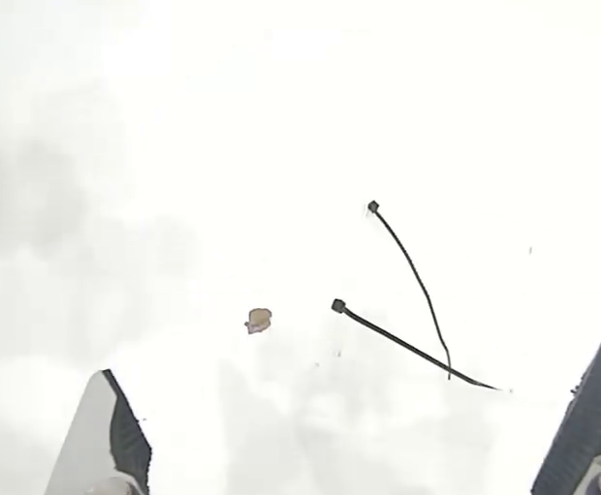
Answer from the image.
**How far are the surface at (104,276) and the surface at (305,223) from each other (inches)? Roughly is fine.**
4 inches

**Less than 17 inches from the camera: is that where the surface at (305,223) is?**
yes

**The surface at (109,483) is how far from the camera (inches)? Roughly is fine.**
3 inches

